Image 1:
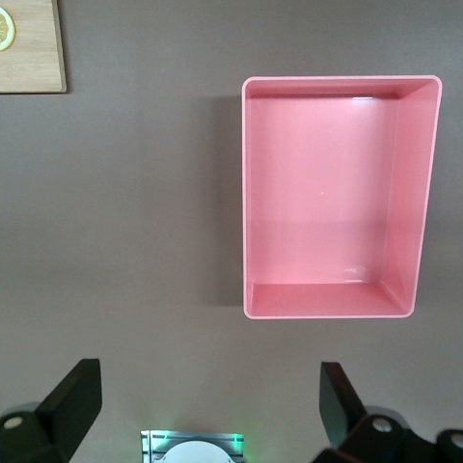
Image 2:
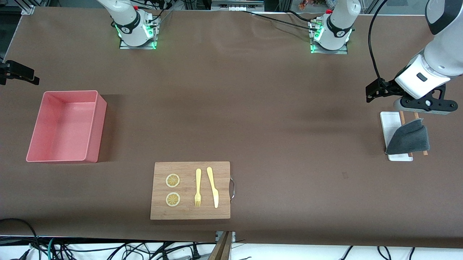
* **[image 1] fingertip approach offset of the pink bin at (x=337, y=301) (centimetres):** 39
